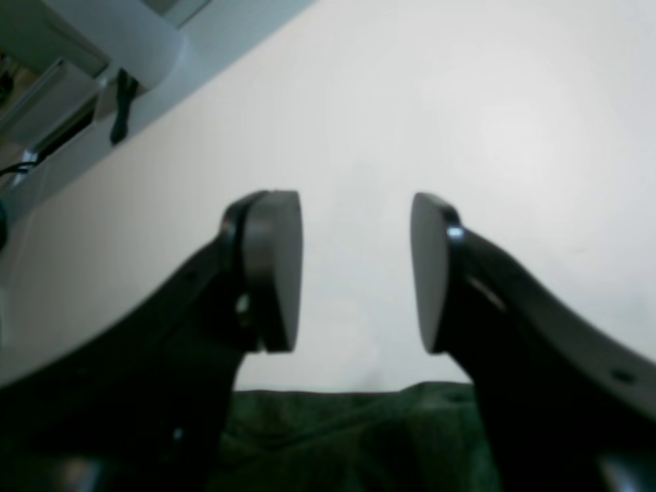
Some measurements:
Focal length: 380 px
How far away does point <17, 321> sit from the point where this was shot? Use cm.
About 43.8 cm
How far away does point <170, 206> sit from the point where this was shot? Use cm.
About 35.5 cm
How far away does point <578, 261> sit from the point where this was shot? Use cm.
About 15.7 cm
How far away does point <103, 144> sit from the point where this was shot? Use cm.
About 48.6 cm
How far away does point <330, 454> sit from the point where this was shot? Use cm.
About 15.4 cm
How far away does point <372, 219> sit from the point where this was shot? Use cm.
About 22.8 cm
I want to know how far point <17, 321> is from point <544, 282>. Use cm.
About 52.4 cm
If I drew a straight line from point <372, 219> to point <170, 206>, how long would it be? Use cm.
About 21.3 cm
